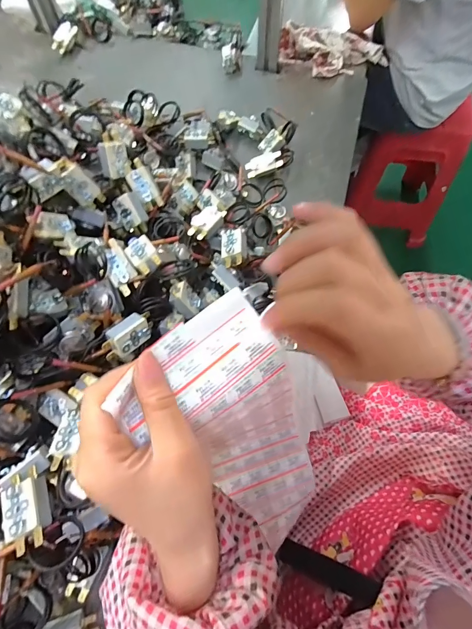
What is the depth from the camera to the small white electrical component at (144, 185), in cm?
43.8
